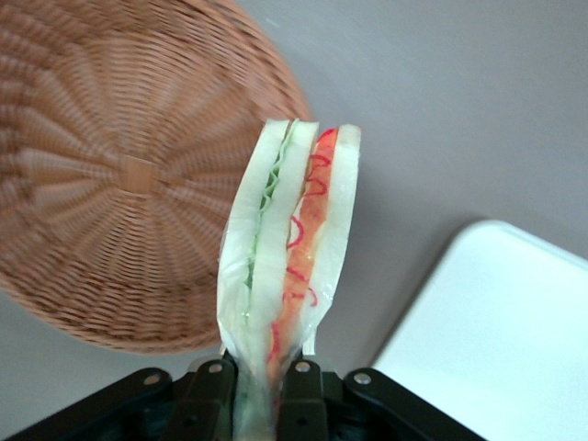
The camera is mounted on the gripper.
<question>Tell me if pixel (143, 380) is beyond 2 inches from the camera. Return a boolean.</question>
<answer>true</answer>
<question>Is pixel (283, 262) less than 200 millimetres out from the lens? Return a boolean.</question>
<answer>true</answer>
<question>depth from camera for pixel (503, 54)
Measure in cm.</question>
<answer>26.6 centimetres.</answer>
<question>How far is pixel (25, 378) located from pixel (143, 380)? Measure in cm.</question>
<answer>My estimate is 39.7 centimetres.</answer>
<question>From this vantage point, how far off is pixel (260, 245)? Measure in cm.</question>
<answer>13.4 centimetres.</answer>
